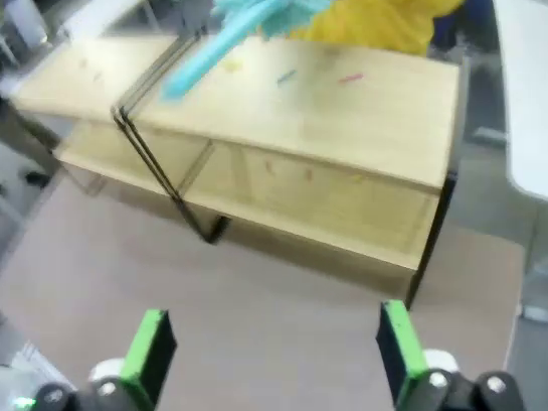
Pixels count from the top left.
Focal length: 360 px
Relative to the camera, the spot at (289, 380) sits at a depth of 56 centimetres.
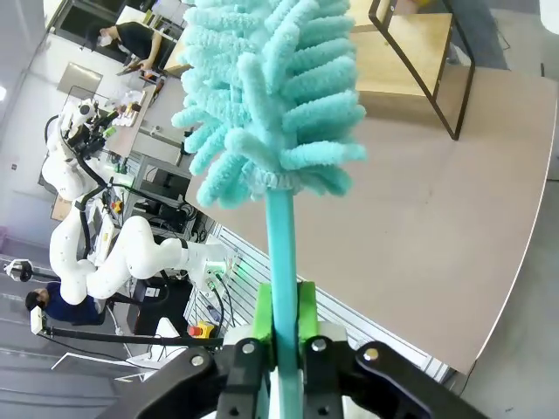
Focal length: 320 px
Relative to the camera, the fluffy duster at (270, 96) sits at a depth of 10 centimetres.
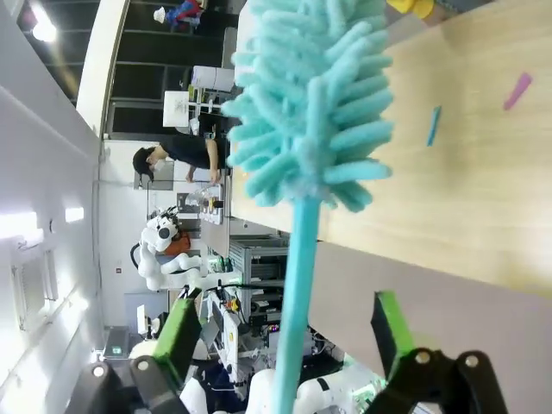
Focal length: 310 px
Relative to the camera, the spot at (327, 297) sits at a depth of 99 centimetres.
